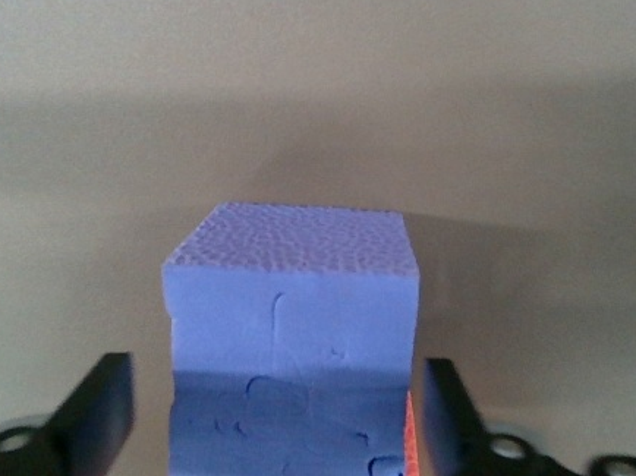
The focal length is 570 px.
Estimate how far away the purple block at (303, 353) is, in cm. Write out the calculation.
Real size ~ 5.2 cm
Endpoints: (171, 344), (411, 362)
Size in the image = sqrt((411 - 171)**2 + (362 - 344)**2) = 241 px
Distance = focal length * real size / size in the image = 570 * 5.2 / 241 = 12.3 cm
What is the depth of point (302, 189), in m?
0.18
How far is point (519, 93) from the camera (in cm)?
16.4
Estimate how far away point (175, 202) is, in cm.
18.4
